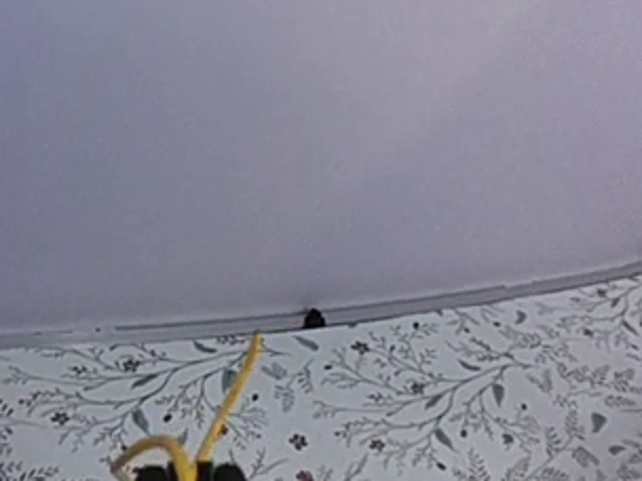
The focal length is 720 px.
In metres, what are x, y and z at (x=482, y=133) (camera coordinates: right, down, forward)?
(0.169, -0.106, 0.731)

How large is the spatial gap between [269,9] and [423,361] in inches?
15.84

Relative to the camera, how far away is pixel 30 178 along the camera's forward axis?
0.572 meters

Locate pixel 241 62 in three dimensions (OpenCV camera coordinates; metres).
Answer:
(-0.064, -0.147, 0.577)

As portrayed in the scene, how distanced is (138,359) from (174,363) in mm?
35

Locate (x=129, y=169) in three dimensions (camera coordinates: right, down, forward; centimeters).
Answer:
(-16.5, -6.0, 60.4)

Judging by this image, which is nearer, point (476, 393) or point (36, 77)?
point (36, 77)

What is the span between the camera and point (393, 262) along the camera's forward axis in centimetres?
80.2

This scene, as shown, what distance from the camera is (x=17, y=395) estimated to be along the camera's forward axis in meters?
0.605

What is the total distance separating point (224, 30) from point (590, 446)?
54.7 centimetres

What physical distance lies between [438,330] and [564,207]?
0.742ft

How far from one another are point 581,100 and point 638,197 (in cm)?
23.5

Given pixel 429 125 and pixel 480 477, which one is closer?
pixel 480 477

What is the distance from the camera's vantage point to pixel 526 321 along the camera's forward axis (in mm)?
843

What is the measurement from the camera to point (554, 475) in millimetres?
666

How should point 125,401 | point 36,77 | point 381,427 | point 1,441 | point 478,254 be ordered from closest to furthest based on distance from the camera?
1. point 36,77
2. point 1,441
3. point 125,401
4. point 381,427
5. point 478,254

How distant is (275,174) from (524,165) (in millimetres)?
298

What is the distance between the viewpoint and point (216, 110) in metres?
0.598

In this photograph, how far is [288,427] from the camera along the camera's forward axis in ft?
2.150

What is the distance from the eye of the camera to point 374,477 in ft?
2.063

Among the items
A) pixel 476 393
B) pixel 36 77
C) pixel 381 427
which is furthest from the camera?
pixel 476 393

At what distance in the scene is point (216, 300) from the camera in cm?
74.2
